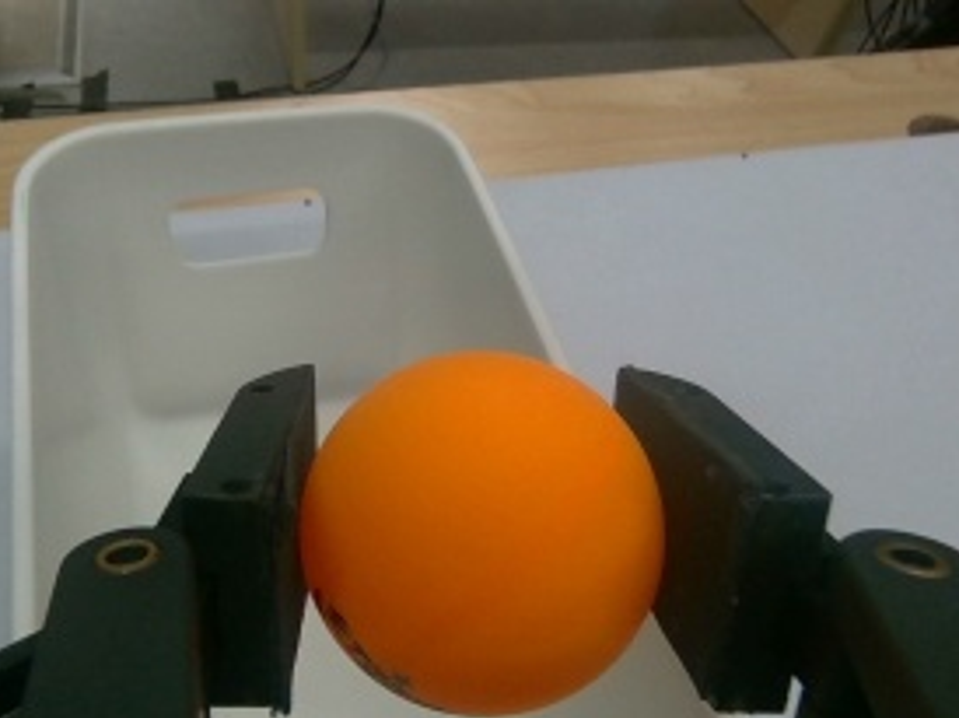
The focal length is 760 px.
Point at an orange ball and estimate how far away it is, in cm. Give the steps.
Location: (484, 530)
Edges: (354, 405), (611, 662)
Size in the image = sqrt((611 - 354)^2 + (662 - 405)^2) = 363 px
Physical size ≈ 4.1 cm
Distance = focal length * physical size / size in the image = 760 * 4.1 / 363 = 8.6 cm
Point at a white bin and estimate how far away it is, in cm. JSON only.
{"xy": [106, 330], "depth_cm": 20.7}
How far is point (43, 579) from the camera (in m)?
0.117
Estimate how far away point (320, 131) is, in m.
0.186
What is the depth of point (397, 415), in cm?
8.8
